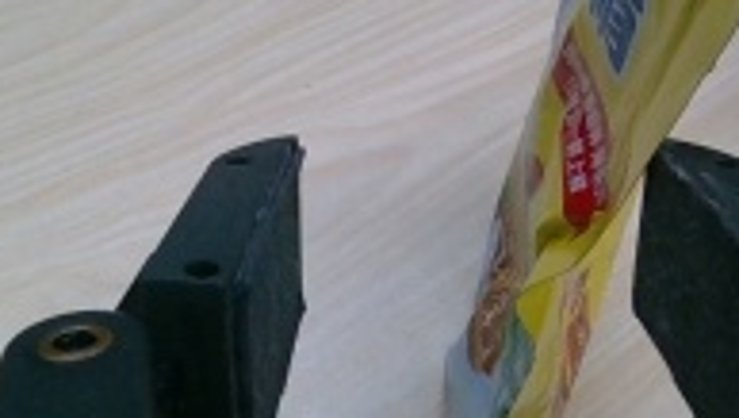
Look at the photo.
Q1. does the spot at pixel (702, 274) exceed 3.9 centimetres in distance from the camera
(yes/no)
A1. yes

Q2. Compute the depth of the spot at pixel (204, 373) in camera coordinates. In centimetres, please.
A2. 8.1 centimetres

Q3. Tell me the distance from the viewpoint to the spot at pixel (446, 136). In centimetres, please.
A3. 30.7 centimetres

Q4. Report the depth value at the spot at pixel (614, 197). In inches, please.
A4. 4.3 inches

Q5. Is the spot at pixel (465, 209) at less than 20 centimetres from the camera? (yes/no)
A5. no

